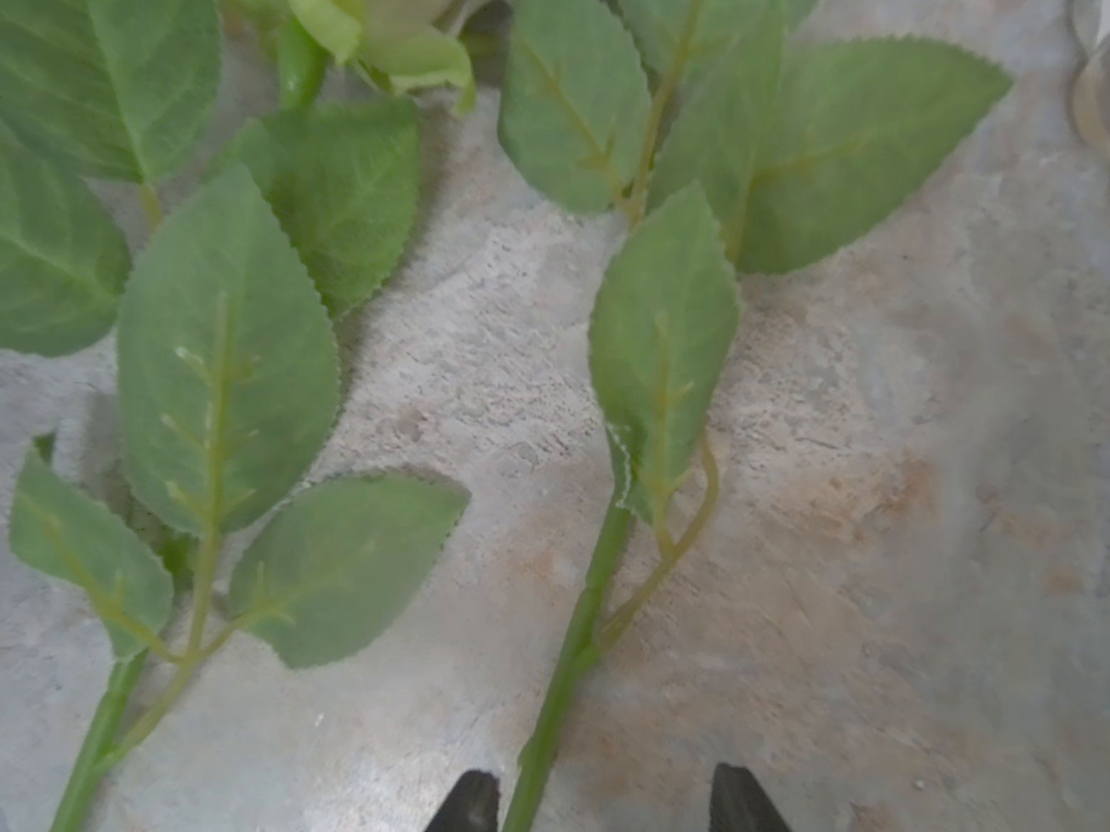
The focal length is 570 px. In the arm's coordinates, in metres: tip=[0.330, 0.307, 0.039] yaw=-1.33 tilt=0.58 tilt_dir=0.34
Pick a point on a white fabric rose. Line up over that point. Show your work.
White fabric rose: at (587, 601)
Going straight down, the gripper lands at: (619, 727)
Offset right in the image ≈ -0.006 m
Offset up in the image ≈ 0.024 m
Image right, in the arm's axes = (cos(yaw), sin(yaw)) = (cos(-1.33), sin(-1.33)) = (0.238, -0.971)
Image up, in the arm's axes = (-sin(yaw), cos(yaw)) = (0.971, 0.238)
Move = offset right × image right + offset up × image up = -0.006 × (0.238, -0.971) + 0.024 × (0.971, 0.238) = (0.022, 0.012) m
Goal = tip + move = (0.330, 0.307) + (0.022, 0.012) = (0.352, 0.319) m
Distance to move = √(0.022² + 0.012²) = 0.025 m
Lined up before moving (within 0.02 m)? 0.025 ≥ 0.02, so no
